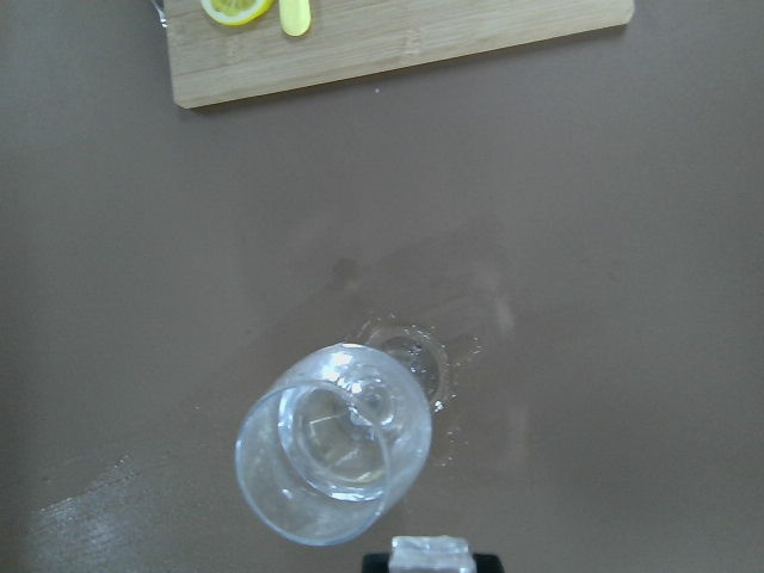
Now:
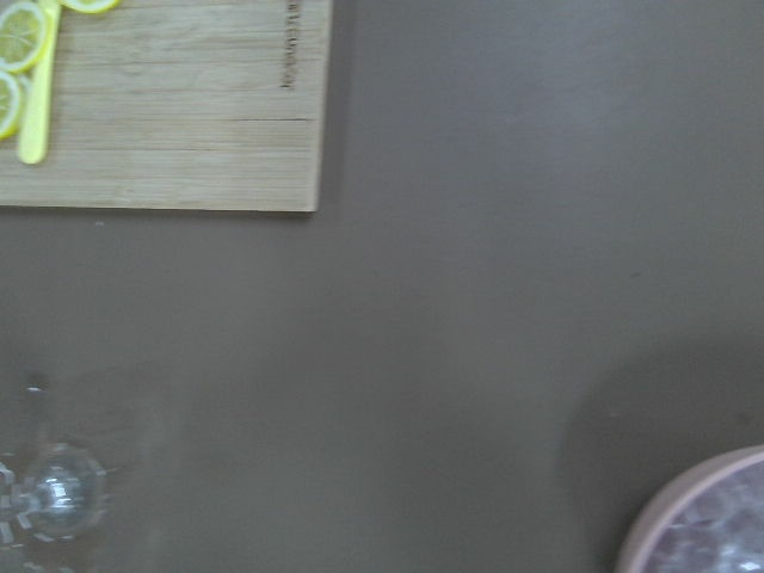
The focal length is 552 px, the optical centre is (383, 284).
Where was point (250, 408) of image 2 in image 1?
[596, 246]
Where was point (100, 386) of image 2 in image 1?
[418, 259]
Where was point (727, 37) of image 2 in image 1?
out of view
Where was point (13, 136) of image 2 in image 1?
[268, 12]
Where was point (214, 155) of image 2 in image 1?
out of view
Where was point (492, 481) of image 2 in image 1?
out of view
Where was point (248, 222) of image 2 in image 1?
[551, 49]
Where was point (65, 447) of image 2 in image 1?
[394, 329]
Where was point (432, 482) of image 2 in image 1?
out of view
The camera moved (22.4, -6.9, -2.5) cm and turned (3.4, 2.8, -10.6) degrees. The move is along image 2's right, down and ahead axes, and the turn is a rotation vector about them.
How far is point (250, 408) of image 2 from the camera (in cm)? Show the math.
Match in image 1: (596, 246)
Lens distortion: small
Corrected for the turn = (596, 246) rotated by (-3.4, -2.8, 10.6) degrees = (566, 316)
Shift in x = 566 - 250 = 316 px
Pixels from centre = 566 - 383 = 183 px
Depth = (focal length × move right - pixels from centre × move ahead) / shift = (552 × 22.4 - 183 × (-2.5)) / 316 = (12364.8 - (-457.5)) / 316 = 12822.3 / 316 = 40.6 cm
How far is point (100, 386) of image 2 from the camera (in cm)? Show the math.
Match in image 1: (418, 259)
Lens distortion: small
Corrected for the turn = (418, 259) rotated by (-3.4, -2.8, 10.6) degrees = (392, 296)
Shift in x = 392 - 100 = 292 px
Pixels from centre = 392 - 383 = 9 px
Depth = (focal length × move right - pixels from centre × move ahead) / shift = (552 × 22.4 - 9 × (-2.5)) / 292 = (12364.8 - (-22.5)) / 292 = 12387.3 / 292 = 42.4 cm
